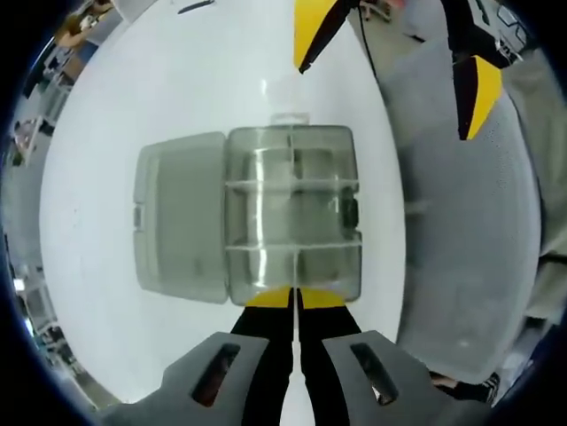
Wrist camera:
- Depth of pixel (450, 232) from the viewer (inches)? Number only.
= 6.9
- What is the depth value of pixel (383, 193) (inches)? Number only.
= 8.1
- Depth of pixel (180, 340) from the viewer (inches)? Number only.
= 7.1
